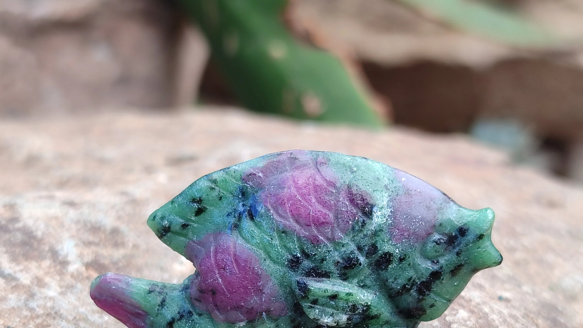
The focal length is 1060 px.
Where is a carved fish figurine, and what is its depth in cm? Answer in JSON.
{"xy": [297, 271], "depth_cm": 13.0}
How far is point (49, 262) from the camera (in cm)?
16.1
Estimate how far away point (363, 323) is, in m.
0.131
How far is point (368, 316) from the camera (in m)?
0.131
